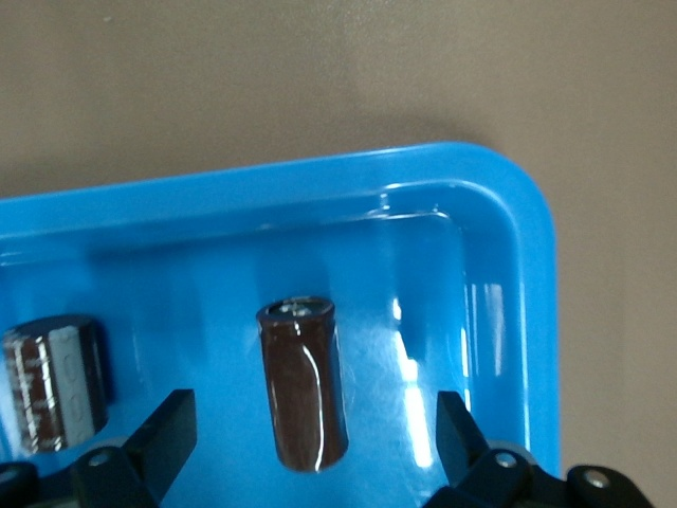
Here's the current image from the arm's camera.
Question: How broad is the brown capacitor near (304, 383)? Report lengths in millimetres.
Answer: 28 mm

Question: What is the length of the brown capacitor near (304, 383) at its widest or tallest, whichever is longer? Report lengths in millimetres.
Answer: 67 mm

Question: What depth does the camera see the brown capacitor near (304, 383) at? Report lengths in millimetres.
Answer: 148 mm

